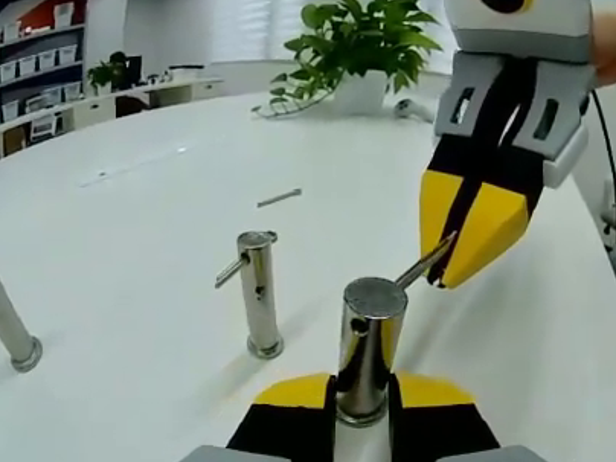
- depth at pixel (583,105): 102 mm
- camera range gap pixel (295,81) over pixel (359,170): 343 mm
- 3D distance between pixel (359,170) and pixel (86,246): 321 mm
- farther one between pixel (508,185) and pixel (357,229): pixel (357,229)
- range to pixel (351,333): 94 mm
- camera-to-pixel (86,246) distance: 230 mm
